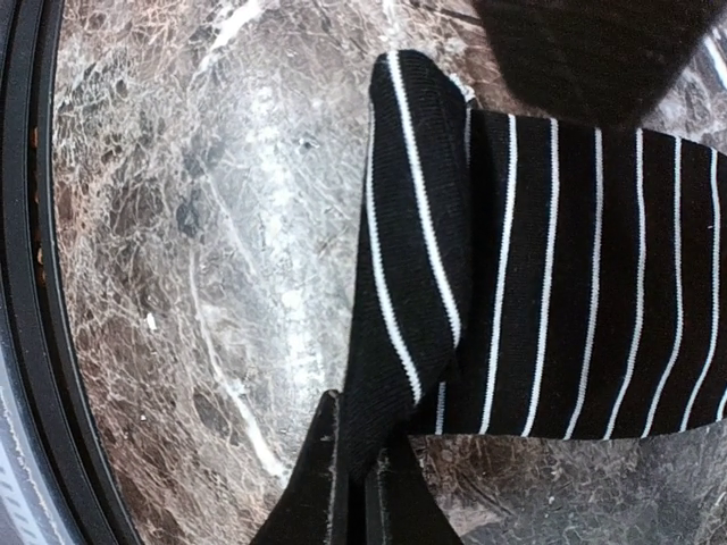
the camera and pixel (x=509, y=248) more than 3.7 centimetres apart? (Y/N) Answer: Y
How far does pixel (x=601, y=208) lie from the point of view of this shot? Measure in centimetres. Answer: 7.6 centimetres
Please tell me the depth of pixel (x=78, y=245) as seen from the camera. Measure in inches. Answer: 4.3 inches
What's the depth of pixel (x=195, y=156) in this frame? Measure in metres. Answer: 0.097 metres
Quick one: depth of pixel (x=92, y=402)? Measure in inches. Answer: 4.5 inches
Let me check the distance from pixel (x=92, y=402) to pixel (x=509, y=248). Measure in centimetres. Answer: 14.1 centimetres
